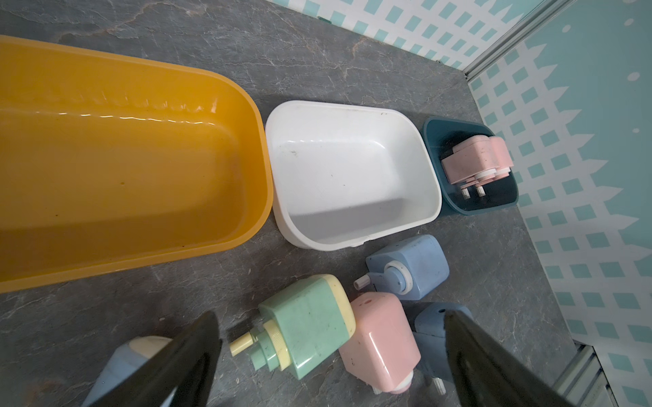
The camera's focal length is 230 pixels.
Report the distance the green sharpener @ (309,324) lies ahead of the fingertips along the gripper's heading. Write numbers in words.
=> six centimetres
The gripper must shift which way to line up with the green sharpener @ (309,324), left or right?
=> left
